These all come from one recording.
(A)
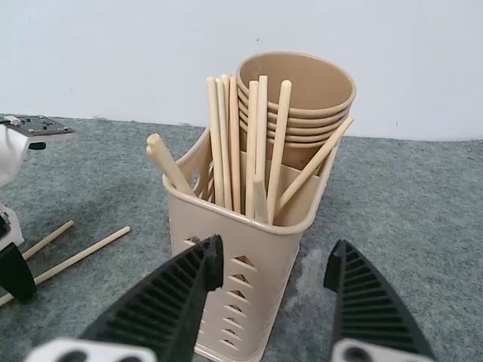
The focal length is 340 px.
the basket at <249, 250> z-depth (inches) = 7
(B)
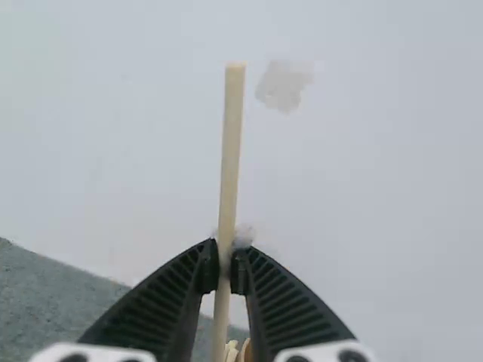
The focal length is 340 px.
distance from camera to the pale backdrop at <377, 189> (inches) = 18
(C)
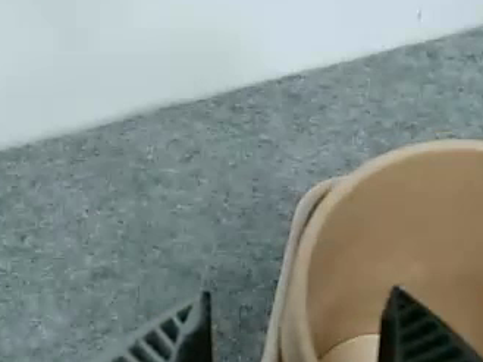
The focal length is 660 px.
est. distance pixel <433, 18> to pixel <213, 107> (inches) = 8
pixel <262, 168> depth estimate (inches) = 15
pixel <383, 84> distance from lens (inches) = 17
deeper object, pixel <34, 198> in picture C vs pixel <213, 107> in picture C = pixel <213, 107> in picture C
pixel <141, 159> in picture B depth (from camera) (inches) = 18
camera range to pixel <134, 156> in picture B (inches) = 18
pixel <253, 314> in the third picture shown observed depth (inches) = 12
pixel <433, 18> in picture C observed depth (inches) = 19
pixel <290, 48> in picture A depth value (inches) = 17
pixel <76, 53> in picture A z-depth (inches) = 16
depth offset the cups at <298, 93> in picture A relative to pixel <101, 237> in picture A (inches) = -3
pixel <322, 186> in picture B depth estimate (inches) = 18
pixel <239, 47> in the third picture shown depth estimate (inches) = 16
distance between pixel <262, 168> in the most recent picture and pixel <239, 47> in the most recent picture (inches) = 3
